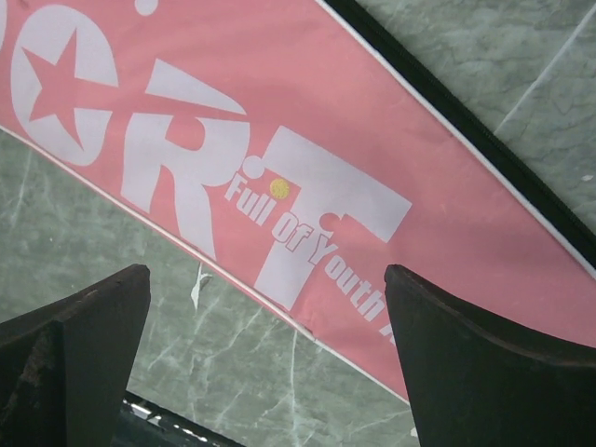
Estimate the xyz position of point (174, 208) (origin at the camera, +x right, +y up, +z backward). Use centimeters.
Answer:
(-8.0, 1.0, -25.8)

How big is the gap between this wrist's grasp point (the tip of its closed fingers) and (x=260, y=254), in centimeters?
9.6

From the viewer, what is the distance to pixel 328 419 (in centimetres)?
28.6

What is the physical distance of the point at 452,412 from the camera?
0.304 ft

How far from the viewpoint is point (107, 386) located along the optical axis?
0.365 feet

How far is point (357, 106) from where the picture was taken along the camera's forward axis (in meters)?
0.212

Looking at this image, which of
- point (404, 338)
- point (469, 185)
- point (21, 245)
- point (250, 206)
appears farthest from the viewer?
point (21, 245)

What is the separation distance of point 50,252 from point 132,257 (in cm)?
9.1

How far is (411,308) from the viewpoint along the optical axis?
120mm

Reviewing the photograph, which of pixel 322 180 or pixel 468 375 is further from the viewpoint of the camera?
pixel 322 180

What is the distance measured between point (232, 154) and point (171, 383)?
208 millimetres

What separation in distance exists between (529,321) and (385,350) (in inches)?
2.87

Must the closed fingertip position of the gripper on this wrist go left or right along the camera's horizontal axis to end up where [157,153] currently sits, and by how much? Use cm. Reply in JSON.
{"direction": "left", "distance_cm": 7.5}

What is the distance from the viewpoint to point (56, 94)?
26.0 centimetres

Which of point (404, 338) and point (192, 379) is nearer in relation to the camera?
point (404, 338)

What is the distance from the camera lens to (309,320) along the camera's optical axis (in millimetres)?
249

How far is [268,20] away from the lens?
0.217 metres

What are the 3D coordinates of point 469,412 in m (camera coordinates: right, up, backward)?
(0.035, -0.039, -0.084)

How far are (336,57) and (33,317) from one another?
182mm

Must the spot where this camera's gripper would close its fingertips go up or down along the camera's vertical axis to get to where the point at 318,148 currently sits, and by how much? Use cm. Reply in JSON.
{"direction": "up", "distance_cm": 5.8}

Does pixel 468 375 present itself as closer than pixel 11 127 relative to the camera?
Yes

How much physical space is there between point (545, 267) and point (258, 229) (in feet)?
0.488

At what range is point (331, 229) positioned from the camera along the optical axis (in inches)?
8.83

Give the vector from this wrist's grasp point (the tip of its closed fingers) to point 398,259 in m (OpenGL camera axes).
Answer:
(0.064, -0.001, -0.064)

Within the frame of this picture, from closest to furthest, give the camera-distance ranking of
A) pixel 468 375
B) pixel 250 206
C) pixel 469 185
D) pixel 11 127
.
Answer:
pixel 468 375 → pixel 469 185 → pixel 250 206 → pixel 11 127

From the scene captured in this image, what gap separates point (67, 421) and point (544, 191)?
0.211 metres

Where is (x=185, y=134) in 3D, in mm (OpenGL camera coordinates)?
(-67, 53, -238)
